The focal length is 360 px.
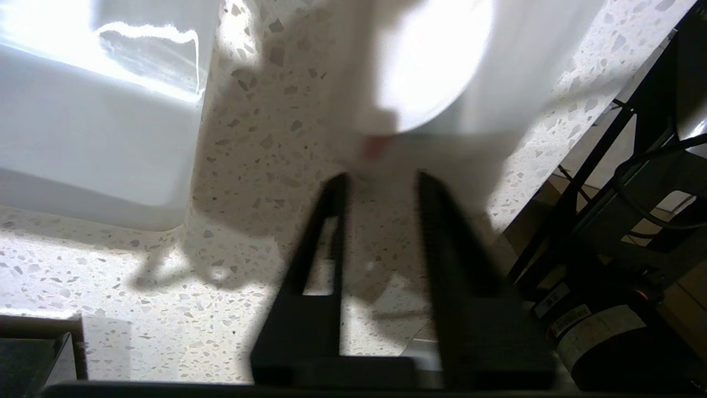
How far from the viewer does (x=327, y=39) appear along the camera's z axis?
0.332 ft

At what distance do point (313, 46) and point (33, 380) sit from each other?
0.541 ft

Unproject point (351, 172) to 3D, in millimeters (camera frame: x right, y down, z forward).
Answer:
(0, -10, 130)

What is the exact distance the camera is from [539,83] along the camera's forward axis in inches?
4.59

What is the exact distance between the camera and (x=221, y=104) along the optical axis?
10.9cm

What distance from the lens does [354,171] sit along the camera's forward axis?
0.129 m

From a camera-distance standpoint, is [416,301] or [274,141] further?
[416,301]

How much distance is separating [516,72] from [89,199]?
0.542ft

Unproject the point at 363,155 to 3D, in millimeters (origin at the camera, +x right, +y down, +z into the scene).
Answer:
(4, -16, 126)

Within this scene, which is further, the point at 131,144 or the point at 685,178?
the point at 685,178

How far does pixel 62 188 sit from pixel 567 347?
0.354 metres

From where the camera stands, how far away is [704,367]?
0.252 m

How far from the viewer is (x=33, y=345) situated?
0.148 meters

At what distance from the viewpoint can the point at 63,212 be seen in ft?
0.468

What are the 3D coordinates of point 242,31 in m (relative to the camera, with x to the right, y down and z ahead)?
(-0.030, -0.046, 0.098)

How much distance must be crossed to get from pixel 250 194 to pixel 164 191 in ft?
0.150

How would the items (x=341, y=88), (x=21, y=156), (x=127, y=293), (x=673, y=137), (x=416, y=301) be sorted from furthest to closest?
(x=673, y=137)
(x=416, y=301)
(x=127, y=293)
(x=21, y=156)
(x=341, y=88)

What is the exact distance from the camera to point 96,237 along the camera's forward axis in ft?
0.466

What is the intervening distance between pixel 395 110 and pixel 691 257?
1.168 ft

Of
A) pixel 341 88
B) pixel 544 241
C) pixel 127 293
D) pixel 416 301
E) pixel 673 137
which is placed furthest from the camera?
pixel 544 241

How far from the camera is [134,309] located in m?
0.162

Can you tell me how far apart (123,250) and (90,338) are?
6.4 cm

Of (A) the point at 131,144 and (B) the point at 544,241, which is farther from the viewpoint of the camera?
(B) the point at 544,241
